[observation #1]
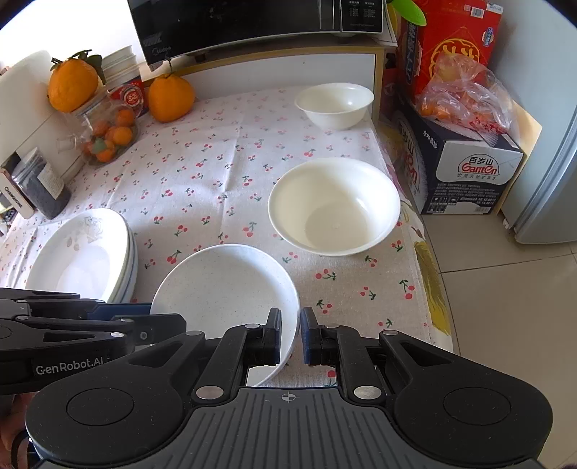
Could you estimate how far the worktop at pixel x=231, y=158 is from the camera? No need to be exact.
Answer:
Approximately 35 centimeters
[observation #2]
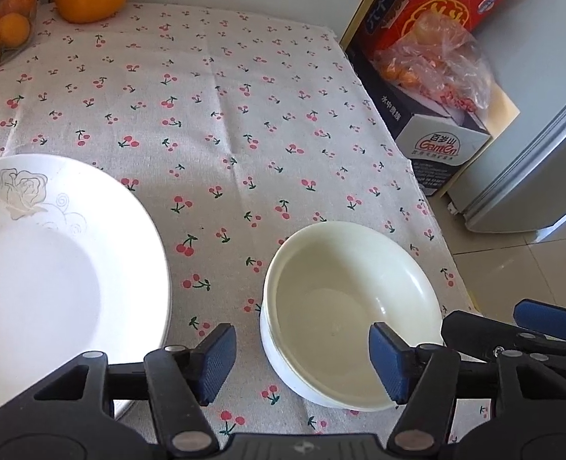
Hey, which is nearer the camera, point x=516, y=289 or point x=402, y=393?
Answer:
Point x=402, y=393
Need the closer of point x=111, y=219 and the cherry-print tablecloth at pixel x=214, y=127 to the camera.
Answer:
Point x=111, y=219
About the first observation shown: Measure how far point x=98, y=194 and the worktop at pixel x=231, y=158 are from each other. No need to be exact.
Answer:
Approximately 23 centimeters
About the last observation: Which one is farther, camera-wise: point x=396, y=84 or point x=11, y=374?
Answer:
Point x=396, y=84
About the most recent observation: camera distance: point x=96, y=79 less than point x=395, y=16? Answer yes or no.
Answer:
Yes
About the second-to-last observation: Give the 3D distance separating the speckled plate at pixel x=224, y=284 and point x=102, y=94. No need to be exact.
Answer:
Approximately 44 centimeters
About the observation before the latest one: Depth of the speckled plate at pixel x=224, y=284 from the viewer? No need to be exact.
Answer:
Approximately 19 centimeters
